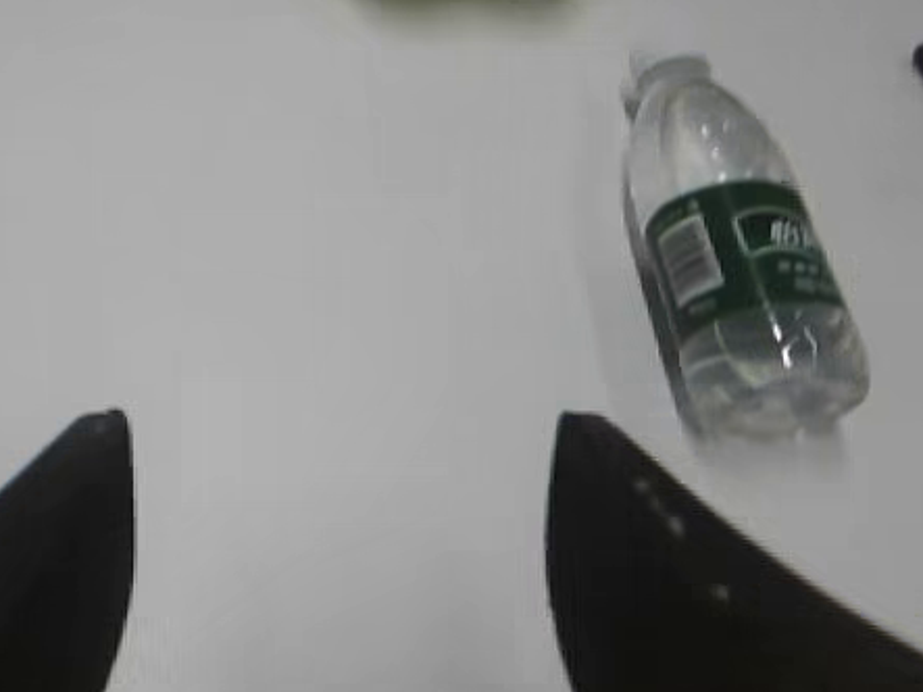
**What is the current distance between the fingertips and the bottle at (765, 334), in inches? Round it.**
11 inches in a straight line.

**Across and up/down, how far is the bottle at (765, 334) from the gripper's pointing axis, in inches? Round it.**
You'd move 6 inches right and 3 inches down.

